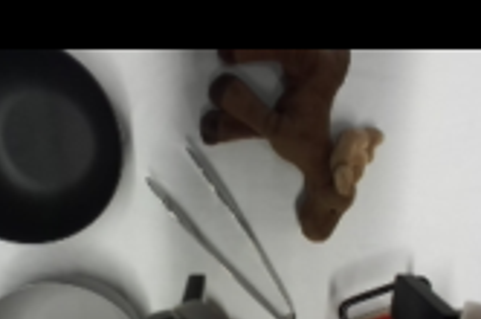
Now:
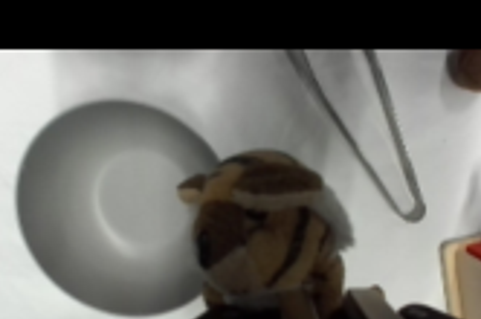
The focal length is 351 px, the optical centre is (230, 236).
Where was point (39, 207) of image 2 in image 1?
out of view
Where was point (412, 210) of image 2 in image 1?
[288, 314]
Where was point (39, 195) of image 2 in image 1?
out of view
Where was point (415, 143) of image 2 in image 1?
[283, 266]
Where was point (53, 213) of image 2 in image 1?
out of view
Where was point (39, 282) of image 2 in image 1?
out of view
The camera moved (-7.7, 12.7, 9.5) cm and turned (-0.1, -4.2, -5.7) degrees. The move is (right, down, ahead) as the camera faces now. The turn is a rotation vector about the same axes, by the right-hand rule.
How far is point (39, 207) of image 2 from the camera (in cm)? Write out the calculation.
Same point in image 1: out of view, so can't triangulate
Estimated depth ≈ 29.4 cm
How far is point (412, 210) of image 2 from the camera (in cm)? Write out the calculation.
Same point in image 1: (288, 314)
Lens distortion: small
Corrected for the turn = (288, 314) rotated by (0.1, 4.2, 5.7) degrees = (307, 321)
Shift in y = 321 - 210 = 111 px
Pixels from centre = 321 - 236 = 85 px
Depth = (focal length × move down - pixels from centre × move ahead) / shift = (351 × 12.7 - 85 × 9.5) / 111 = (4457.7 - 807.5) / 111 = 3650.2 / 111 = 32.9 cm
